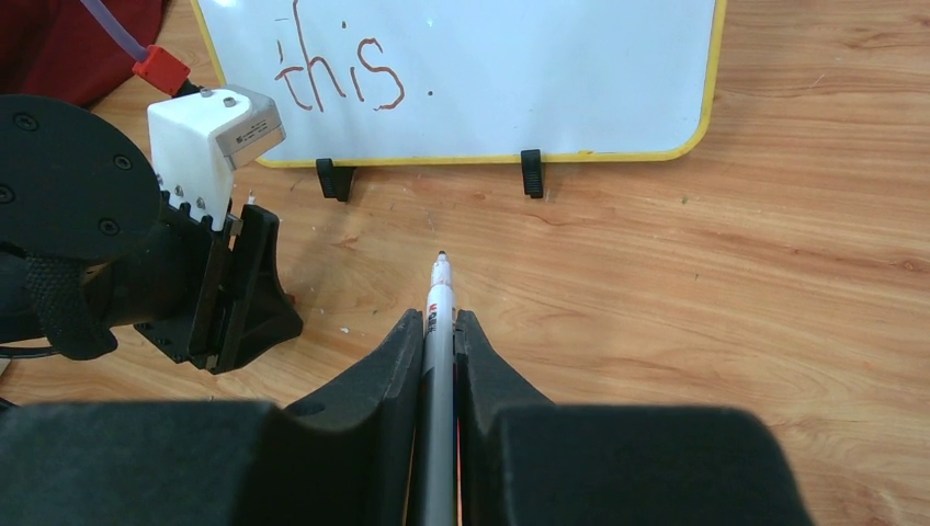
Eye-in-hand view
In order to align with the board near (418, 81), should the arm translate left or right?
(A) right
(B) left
(B) left
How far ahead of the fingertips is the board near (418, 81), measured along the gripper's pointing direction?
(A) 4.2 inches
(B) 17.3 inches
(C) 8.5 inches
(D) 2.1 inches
(C) 8.5 inches
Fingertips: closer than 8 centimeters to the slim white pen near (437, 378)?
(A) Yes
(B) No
(A) Yes
